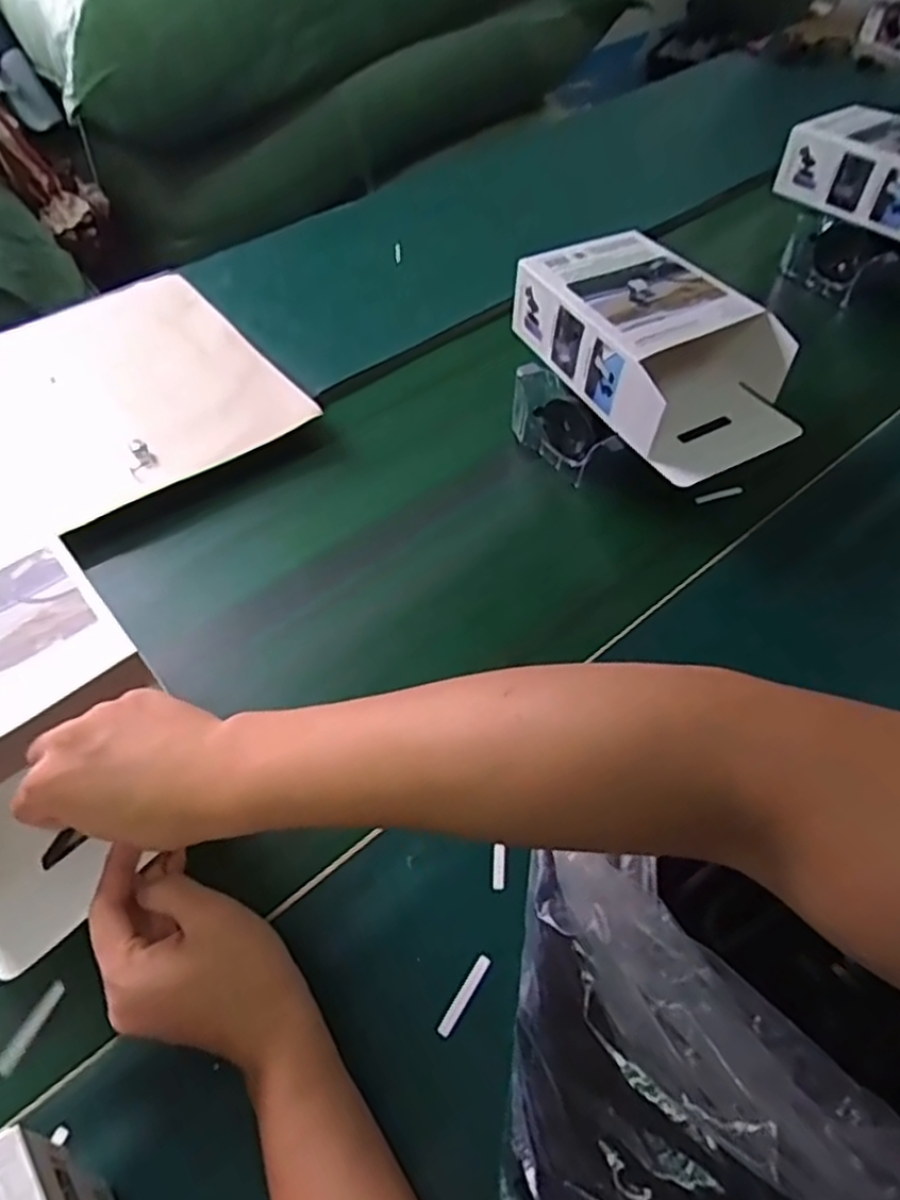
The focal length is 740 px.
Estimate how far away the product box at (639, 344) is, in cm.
66.1
